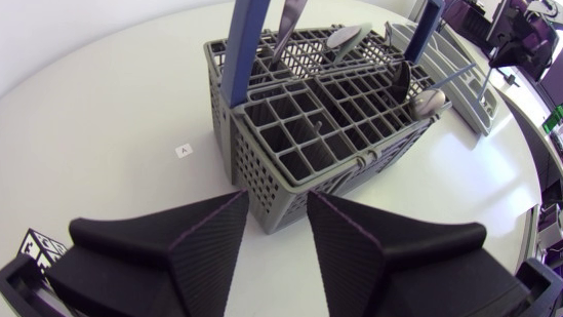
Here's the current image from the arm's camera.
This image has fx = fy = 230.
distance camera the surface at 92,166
21.2cm
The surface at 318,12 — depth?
52.4cm
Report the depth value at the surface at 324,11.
53.7cm
